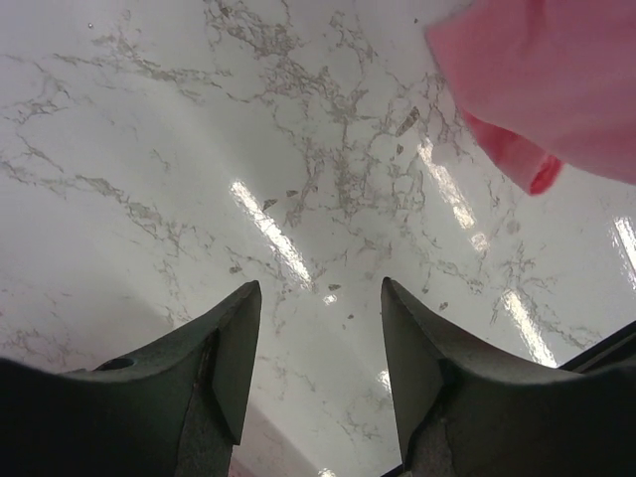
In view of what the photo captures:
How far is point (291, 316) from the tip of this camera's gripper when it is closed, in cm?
20.3

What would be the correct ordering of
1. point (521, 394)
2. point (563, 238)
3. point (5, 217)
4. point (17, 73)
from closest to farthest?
point (521, 394), point (17, 73), point (5, 217), point (563, 238)

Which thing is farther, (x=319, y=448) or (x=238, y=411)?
(x=319, y=448)

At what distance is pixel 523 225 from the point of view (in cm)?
34.2

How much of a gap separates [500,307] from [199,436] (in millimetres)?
347

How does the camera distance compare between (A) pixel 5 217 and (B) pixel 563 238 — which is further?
(B) pixel 563 238

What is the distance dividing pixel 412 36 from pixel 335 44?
0.190ft

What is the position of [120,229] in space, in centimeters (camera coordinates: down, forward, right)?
(-0.9, 30.4, -15.9)

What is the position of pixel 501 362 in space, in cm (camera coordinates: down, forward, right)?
(2.4, 7.6, 3.5)

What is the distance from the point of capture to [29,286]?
0.31 meters

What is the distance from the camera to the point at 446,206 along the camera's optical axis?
0.33 metres

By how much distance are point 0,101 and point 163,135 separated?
0.359 ft

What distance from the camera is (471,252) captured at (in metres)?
0.34

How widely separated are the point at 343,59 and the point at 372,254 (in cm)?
15.6

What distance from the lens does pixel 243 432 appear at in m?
0.38

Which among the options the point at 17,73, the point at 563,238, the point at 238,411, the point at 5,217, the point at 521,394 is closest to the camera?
the point at 521,394

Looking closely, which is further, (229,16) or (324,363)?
(324,363)

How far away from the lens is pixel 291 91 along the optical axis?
0.29m

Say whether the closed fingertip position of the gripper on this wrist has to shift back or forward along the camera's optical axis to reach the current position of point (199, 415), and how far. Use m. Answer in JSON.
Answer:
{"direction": "back", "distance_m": 0.070}

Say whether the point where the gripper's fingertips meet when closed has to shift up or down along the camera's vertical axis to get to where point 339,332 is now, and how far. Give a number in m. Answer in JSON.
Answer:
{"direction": "down", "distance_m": 0.065}

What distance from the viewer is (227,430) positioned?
10.0cm

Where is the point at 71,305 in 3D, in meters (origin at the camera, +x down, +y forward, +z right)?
(0.054, 0.318, -0.209)

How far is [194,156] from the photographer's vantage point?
11.56 inches

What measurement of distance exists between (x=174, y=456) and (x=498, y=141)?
303mm

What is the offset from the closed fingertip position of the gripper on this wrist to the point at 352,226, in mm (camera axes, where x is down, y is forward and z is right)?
(-30, 175, 25)

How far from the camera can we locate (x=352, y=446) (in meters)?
0.40

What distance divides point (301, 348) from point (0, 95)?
0.30m
